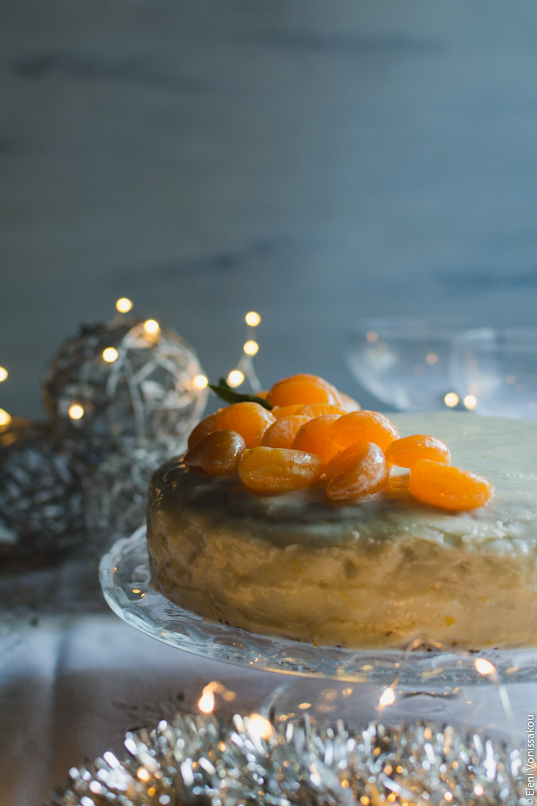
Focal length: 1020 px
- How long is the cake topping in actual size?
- 0.129m
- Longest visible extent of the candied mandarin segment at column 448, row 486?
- 0.034m
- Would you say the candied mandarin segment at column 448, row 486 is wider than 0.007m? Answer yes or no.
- yes
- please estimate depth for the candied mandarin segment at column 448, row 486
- 0.419m
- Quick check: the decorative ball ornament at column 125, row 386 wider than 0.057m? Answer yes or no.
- yes
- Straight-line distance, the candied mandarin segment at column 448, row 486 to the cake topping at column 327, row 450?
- 0.057m
